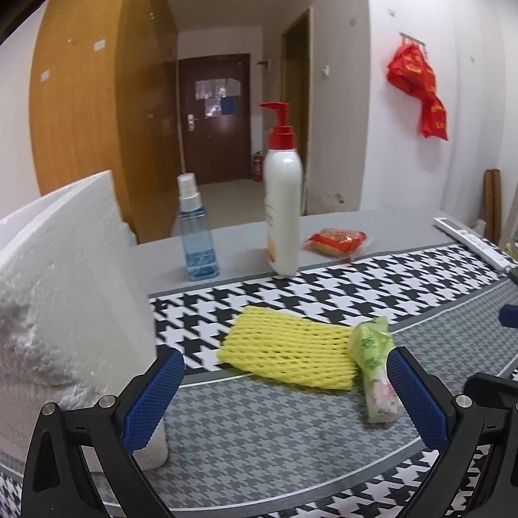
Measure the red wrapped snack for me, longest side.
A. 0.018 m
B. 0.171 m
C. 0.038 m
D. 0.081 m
D
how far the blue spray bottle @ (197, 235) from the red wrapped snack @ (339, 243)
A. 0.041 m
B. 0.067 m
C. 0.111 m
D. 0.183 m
D
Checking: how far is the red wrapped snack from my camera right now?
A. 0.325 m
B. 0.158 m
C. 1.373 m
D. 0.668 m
A
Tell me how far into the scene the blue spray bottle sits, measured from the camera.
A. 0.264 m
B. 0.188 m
A
